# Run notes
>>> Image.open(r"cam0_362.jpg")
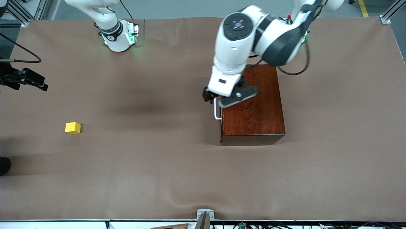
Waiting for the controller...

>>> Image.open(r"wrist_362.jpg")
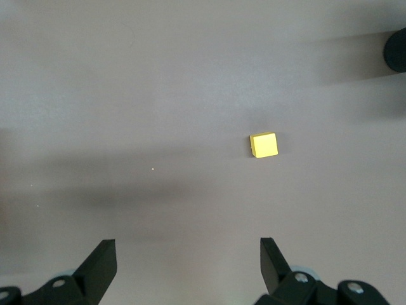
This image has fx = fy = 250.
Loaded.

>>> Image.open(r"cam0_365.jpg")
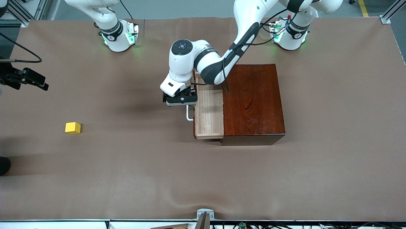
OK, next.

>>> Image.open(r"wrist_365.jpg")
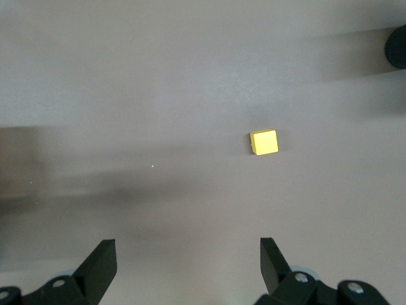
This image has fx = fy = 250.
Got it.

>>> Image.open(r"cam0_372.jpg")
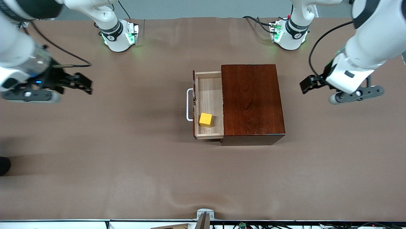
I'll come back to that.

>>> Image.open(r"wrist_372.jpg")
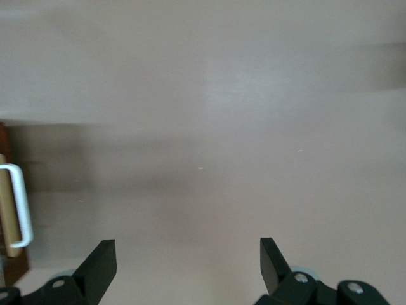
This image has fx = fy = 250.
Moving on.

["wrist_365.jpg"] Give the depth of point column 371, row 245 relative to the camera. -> 0.639 m
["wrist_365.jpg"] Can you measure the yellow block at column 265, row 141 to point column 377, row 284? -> 0.513 m
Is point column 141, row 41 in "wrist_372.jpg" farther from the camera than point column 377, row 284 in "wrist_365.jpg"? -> nope
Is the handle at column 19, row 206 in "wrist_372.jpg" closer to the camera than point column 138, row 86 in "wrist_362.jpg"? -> yep
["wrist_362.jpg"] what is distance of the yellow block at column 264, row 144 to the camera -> 0.551 m
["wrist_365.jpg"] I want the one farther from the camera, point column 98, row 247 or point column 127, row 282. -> point column 127, row 282
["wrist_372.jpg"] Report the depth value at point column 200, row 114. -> 0.585 m
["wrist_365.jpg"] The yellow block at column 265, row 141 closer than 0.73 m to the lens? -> yep
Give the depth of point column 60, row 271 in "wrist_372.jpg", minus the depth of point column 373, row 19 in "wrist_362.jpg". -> 0.102 m
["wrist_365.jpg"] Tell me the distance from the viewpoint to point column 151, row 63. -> 0.568 m
